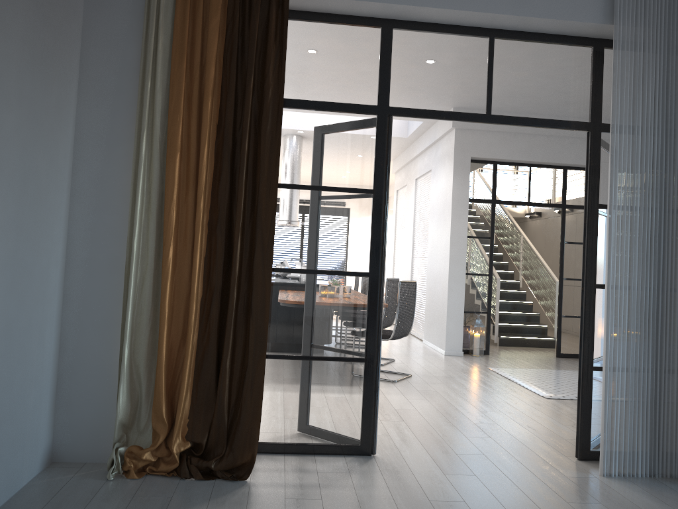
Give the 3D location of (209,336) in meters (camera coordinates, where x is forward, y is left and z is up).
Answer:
(3.18, 0.70, -0.53)

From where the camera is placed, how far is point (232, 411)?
315cm

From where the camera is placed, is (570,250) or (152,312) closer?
(152,312)

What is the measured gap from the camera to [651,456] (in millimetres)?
3472

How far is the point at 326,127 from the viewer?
3625 millimetres

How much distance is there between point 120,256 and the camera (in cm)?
327

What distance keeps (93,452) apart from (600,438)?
290cm

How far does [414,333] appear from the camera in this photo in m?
9.87

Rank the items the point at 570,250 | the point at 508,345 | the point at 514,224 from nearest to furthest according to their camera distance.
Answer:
the point at 570,250, the point at 508,345, the point at 514,224

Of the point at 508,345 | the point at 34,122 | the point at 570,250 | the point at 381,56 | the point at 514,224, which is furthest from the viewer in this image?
the point at 514,224

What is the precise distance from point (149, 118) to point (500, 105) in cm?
214

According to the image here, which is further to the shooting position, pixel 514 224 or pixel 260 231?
pixel 514 224

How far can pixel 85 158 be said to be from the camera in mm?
3266

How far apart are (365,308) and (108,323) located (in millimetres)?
1487

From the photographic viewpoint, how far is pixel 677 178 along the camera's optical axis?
354 cm

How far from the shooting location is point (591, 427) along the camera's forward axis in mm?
3721

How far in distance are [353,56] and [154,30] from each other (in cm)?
119

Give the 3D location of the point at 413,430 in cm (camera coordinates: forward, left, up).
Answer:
(418, -53, -136)

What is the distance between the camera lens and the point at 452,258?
7.94 metres

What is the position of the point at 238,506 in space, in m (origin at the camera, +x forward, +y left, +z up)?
(2.75, 0.47, -1.25)

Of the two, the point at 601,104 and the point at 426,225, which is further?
the point at 426,225

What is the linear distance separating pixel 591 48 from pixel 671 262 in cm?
145

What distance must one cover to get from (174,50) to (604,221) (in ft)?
9.28
